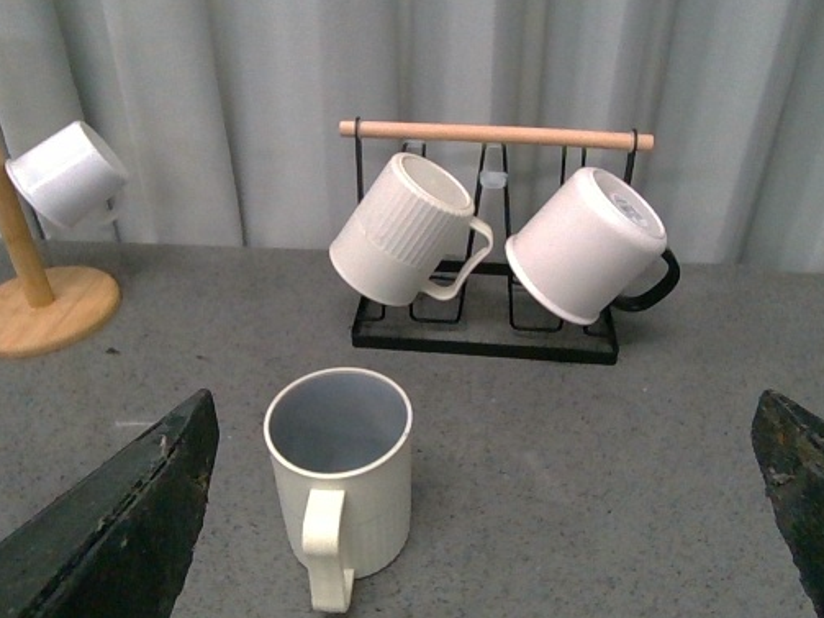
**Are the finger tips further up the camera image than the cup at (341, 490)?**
Yes.

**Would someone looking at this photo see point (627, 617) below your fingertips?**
Yes.

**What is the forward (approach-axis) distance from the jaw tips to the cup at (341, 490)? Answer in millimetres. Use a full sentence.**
The fingertips would draw level with the cup at (341, 490) after a forward move of 153 millimetres.

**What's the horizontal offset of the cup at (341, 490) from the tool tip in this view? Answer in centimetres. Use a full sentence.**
Seen from the wrist camera, the cup at (341, 490) is offset from the fingertips by 4.8 centimetres to the left.

